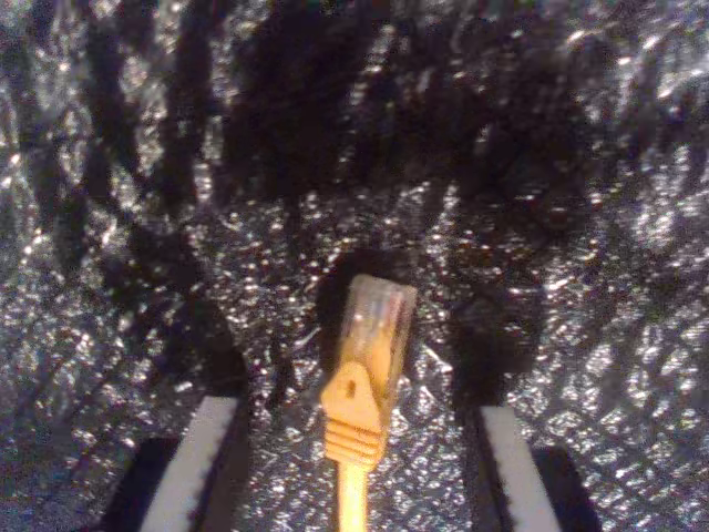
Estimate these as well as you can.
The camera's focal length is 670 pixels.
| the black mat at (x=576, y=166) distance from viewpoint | 0.123 m |
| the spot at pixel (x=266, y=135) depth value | 0.116 m |
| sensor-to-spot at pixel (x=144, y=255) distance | 0.127 m |
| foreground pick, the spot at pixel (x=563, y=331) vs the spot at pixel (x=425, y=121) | the spot at pixel (x=425, y=121) |
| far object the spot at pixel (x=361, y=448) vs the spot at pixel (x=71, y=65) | the spot at pixel (x=361, y=448) |
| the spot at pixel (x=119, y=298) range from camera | 0.132 m |
